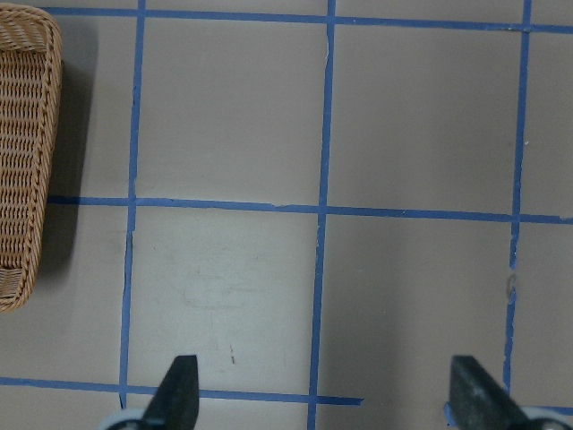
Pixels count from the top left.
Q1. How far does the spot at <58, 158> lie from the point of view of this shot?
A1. 52.8 centimeters

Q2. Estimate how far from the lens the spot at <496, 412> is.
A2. 11.1 centimeters

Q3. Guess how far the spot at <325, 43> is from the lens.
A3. 52.2 centimeters

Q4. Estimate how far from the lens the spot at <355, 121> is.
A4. 52.1 centimeters

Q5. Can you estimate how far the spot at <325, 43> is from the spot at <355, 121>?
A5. 10.5 centimeters

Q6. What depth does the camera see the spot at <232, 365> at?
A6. 52.3 centimeters

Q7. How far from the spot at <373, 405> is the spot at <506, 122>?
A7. 39.1 centimeters

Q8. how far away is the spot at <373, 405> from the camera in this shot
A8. 52.0 centimeters

